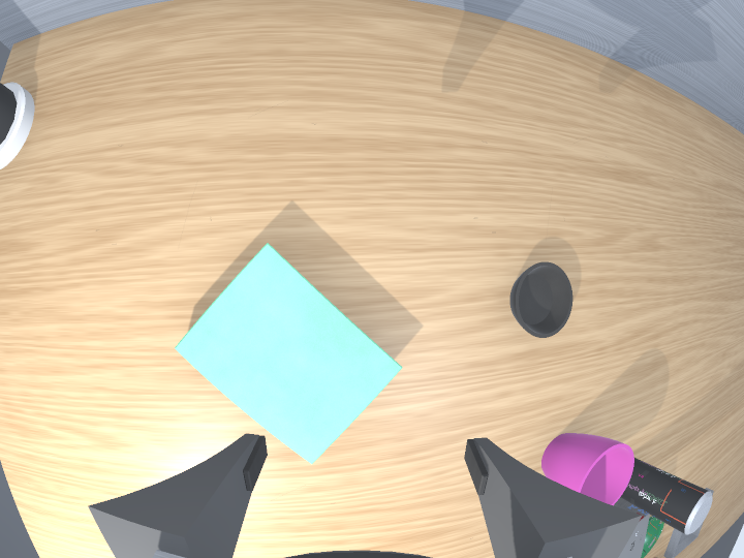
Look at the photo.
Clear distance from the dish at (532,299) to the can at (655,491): 23 cm
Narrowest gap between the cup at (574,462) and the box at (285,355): 19 cm
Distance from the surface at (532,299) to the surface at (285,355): 22 cm
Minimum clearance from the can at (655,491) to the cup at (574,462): 7 cm
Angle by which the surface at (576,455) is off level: 82°
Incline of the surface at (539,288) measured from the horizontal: 0°
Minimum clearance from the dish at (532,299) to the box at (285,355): 11 cm
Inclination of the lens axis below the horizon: 78°
